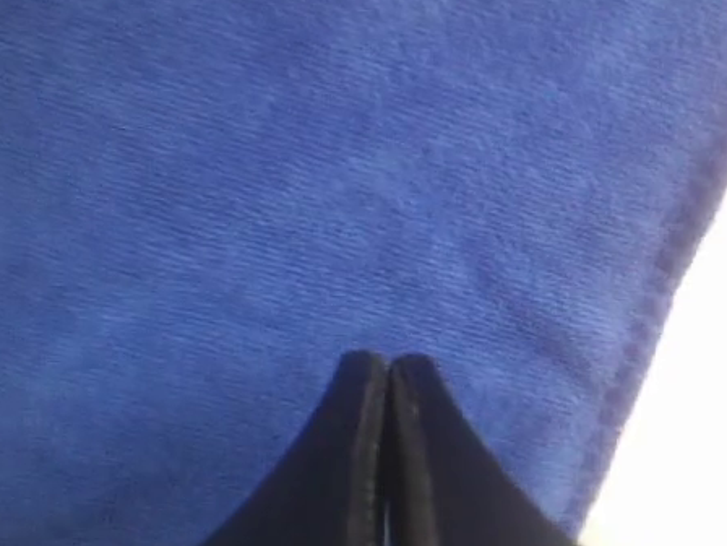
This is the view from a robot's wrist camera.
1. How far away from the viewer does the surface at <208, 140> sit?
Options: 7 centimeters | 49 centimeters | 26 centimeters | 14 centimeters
14 centimeters
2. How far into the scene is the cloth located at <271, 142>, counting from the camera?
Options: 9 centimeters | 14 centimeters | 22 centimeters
14 centimeters
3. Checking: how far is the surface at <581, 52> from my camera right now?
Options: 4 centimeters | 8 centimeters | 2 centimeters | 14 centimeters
14 centimeters
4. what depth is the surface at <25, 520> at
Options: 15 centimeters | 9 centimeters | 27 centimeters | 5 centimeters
15 centimeters
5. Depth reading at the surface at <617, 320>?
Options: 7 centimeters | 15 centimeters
15 centimeters
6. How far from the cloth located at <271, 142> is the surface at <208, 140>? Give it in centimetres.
1 centimeter
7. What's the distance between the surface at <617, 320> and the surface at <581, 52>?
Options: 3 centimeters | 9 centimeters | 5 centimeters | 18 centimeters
5 centimeters
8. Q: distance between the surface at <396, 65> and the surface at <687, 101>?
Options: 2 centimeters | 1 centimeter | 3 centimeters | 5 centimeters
5 centimeters
